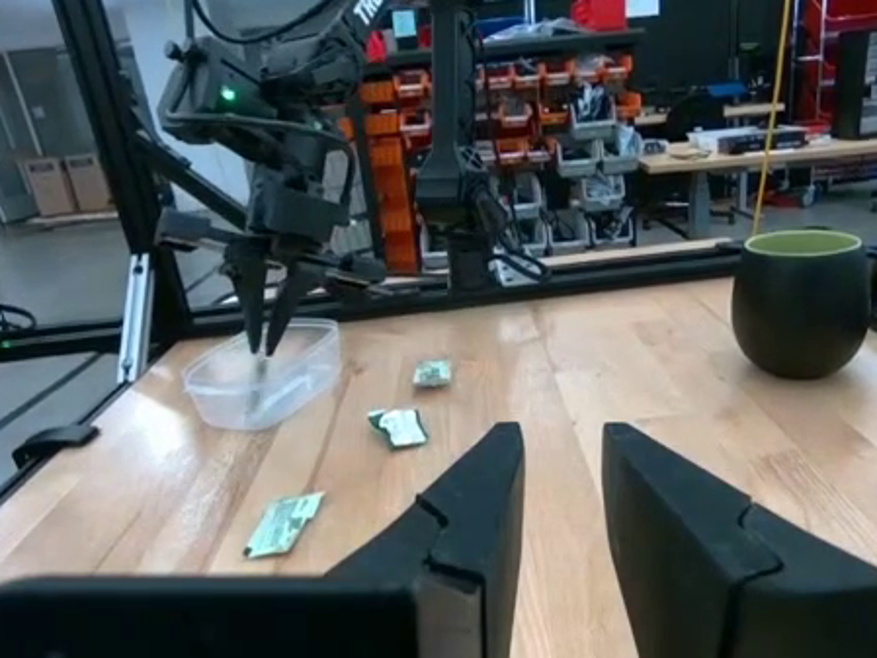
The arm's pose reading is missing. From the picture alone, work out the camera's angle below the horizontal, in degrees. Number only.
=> 21
